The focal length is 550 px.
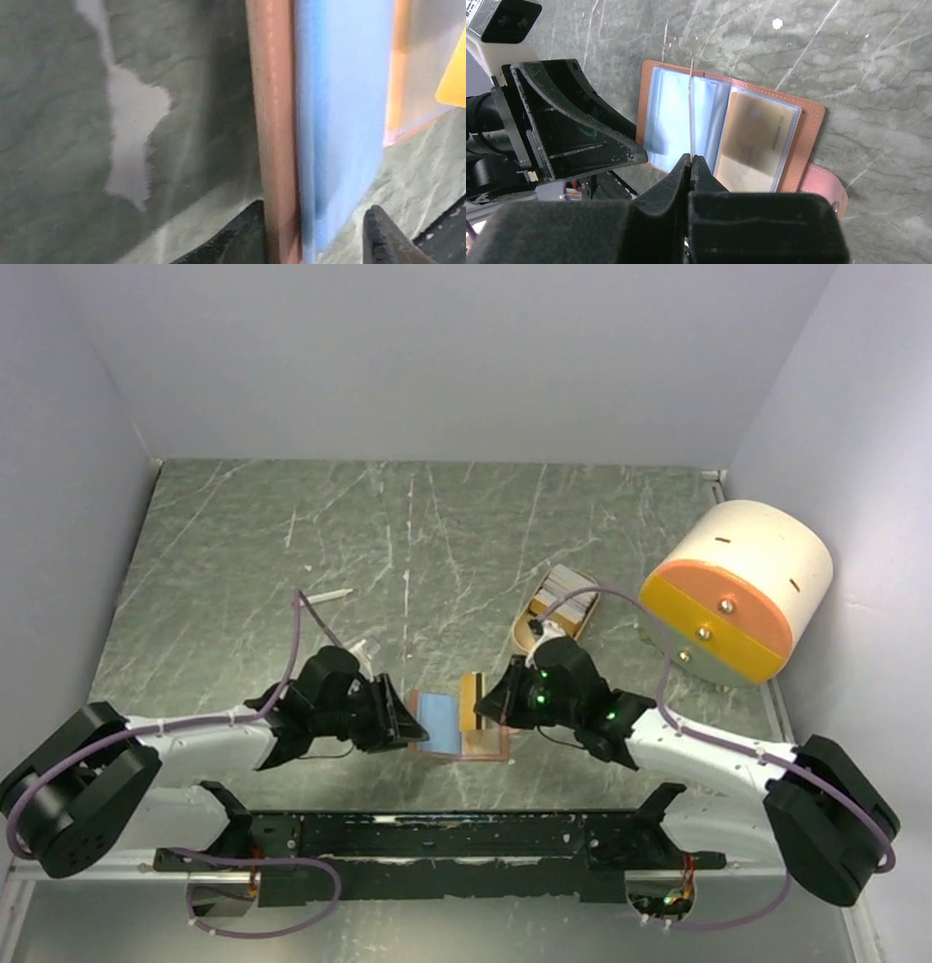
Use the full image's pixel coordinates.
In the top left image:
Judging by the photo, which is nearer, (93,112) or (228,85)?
(93,112)

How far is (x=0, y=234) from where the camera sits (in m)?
0.126

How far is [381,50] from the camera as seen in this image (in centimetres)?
15.3

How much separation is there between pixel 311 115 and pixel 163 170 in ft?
0.146

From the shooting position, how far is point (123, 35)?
0.127m

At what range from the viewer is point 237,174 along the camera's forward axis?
0.167 meters

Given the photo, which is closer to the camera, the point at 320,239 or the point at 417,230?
the point at 320,239

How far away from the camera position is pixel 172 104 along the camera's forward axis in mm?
142

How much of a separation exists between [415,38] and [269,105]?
9.3 cm

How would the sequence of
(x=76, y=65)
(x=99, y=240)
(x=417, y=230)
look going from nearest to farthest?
1. (x=76, y=65)
2. (x=99, y=240)
3. (x=417, y=230)

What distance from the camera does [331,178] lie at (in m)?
0.142

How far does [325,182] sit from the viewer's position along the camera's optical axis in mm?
139

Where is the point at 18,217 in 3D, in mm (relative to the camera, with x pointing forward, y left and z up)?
(127, 45, -19)

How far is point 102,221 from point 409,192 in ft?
0.521

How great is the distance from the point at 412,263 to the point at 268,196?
42mm

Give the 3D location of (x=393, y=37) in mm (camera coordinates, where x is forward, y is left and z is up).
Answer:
(173, -52, 31)

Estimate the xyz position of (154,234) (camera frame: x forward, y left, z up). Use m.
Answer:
(0.154, 0.020, -0.028)

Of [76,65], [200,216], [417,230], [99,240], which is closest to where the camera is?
[76,65]

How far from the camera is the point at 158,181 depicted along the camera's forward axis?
0.148 m

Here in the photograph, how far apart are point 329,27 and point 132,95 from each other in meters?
0.048

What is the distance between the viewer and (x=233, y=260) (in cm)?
10.3

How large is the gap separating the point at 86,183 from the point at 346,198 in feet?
0.230

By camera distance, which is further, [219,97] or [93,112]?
[219,97]
